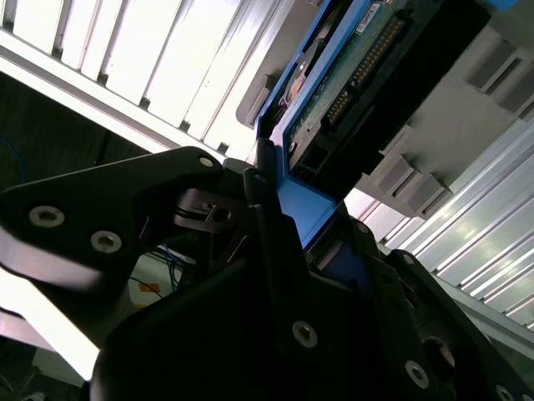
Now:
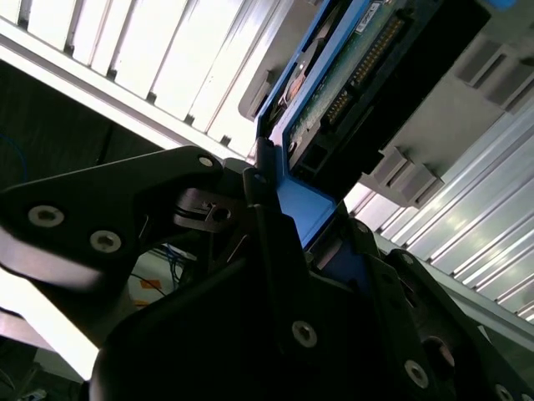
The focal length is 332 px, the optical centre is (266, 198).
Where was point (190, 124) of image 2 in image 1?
[186, 131]
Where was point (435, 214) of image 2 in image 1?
[442, 223]
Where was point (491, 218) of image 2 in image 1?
[502, 227]
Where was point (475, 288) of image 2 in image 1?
[482, 300]
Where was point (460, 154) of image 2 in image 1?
[469, 163]
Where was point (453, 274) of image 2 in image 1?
[460, 285]
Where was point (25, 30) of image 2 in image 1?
[11, 32]
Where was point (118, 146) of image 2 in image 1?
[116, 150]
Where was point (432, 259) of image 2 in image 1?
[439, 270]
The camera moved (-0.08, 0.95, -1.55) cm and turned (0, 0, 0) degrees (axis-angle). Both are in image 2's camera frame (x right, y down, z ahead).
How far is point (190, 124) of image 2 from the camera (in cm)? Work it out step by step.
Same point in image 1: (186, 131)
Lens distortion: small
With the camera's turn undone = (186, 131) rotated by (0, 0, 0) degrees = (186, 131)
Disparity in y = 131 - 124 = 7 px, too small to triangulate
Depth ≈ 32.4 cm
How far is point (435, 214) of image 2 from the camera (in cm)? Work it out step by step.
Same point in image 1: (442, 223)
Lens distortion: small
With the camera's turn undone = (442, 223) rotated by (0, 0, 0) degrees = (442, 223)
Disparity in y = 223 - 214 = 9 px, too small to triangulate
Depth ≈ 35.9 cm
